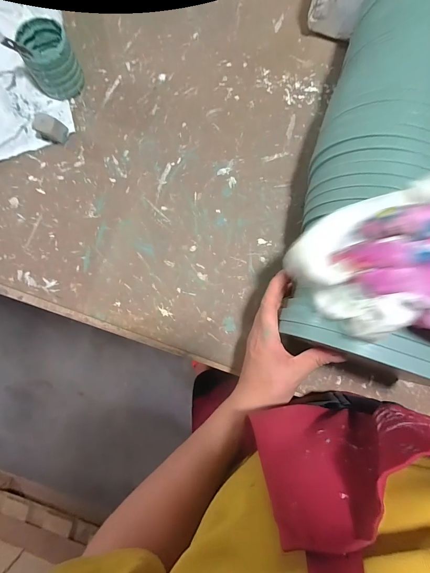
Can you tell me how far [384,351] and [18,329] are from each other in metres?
1.46

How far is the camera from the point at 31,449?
1350mm

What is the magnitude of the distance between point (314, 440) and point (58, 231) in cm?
39.5

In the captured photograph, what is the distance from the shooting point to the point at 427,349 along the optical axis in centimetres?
24.0

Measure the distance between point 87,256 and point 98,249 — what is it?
0.02 m

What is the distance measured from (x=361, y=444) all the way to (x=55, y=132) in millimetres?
496

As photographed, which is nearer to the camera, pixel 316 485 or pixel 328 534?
pixel 328 534

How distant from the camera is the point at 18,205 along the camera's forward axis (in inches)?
16.40

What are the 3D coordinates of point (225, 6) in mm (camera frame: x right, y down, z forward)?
(15, -423, 450)

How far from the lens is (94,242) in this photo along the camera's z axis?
40.8cm

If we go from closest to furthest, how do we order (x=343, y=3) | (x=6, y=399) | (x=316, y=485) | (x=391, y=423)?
(x=316, y=485) → (x=391, y=423) → (x=343, y=3) → (x=6, y=399)

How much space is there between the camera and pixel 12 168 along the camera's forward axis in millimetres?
421

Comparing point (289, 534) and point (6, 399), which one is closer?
point (289, 534)

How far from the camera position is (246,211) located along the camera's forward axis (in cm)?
40.9

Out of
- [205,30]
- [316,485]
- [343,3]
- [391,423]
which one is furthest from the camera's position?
[205,30]

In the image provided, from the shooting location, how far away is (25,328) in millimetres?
1296

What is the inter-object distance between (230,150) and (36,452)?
1559 mm

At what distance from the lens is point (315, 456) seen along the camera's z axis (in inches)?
7.77

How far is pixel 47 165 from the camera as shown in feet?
1.39

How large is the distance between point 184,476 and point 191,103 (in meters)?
0.47

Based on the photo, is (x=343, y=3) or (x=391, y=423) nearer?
(x=391, y=423)

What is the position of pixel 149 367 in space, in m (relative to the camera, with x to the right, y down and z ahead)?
(-0.305, 0.377, 1.382)

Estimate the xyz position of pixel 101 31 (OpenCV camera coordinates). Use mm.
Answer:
(-170, -384, 448)
